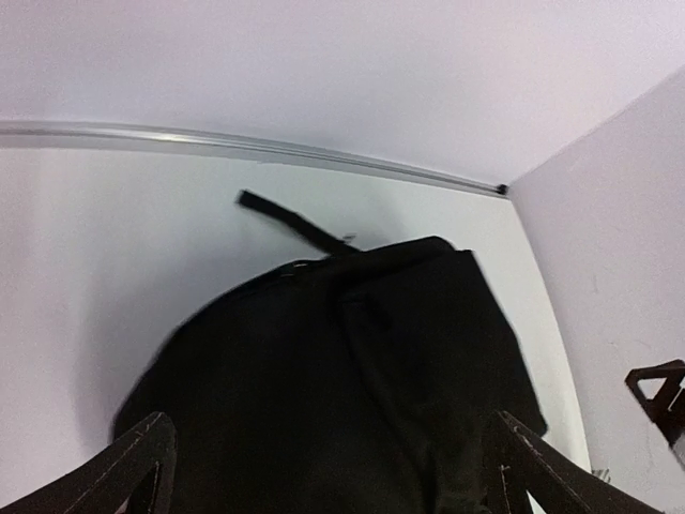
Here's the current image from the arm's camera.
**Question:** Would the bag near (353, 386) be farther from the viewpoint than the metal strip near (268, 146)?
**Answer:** no

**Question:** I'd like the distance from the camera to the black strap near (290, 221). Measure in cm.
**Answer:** The depth is 41.5cm.

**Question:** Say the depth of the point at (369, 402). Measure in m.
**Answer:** About 0.241m from the camera.

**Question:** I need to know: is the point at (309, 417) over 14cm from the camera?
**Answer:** yes

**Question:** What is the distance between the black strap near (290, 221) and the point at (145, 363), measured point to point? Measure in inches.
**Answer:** Roughly 8.8in.

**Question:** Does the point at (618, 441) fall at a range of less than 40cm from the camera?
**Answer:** no

